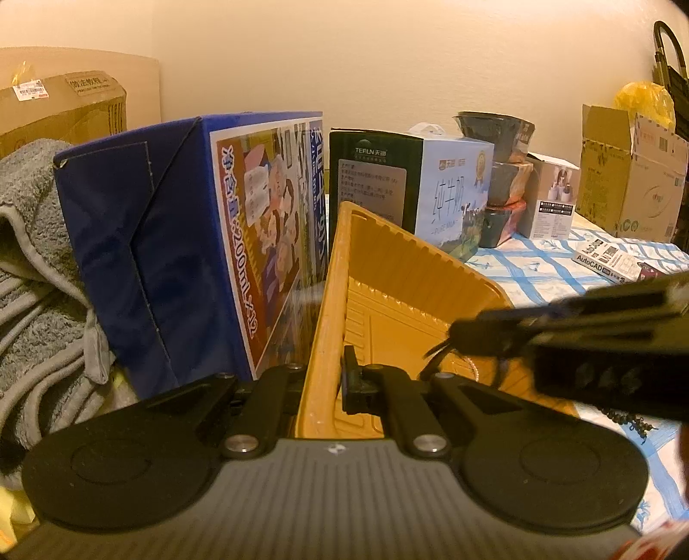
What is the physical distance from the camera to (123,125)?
0.567 m

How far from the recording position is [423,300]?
32.6cm

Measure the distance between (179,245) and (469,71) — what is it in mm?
1262

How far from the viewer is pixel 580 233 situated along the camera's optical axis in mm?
688

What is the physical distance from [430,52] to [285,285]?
1160mm

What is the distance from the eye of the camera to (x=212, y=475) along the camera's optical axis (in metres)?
0.048

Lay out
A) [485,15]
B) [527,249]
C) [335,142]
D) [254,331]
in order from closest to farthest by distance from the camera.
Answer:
[254,331] → [335,142] → [527,249] → [485,15]

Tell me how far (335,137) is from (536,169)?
47.8 cm

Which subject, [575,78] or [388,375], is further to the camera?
[575,78]

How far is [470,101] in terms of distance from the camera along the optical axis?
1.014 m

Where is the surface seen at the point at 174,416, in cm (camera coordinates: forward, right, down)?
(6.5, -3.9, 3.5)

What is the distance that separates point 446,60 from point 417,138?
3.246 ft

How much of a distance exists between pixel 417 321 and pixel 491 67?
45.97 inches

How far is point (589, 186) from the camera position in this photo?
80.1 cm

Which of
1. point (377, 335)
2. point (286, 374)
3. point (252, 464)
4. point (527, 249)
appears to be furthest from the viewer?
point (527, 249)

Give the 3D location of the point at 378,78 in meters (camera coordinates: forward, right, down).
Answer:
(0.998, 0.156, -0.697)

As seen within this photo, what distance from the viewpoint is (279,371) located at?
0.096m

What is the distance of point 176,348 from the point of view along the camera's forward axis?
14.0cm

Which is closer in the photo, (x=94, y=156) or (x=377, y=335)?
(x=94, y=156)

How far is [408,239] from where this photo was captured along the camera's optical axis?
305 mm

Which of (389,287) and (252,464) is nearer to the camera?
(252,464)

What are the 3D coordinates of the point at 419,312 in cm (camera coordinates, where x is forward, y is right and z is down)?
(32.8, 8.8, 4.2)

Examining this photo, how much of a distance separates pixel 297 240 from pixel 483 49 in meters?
1.222
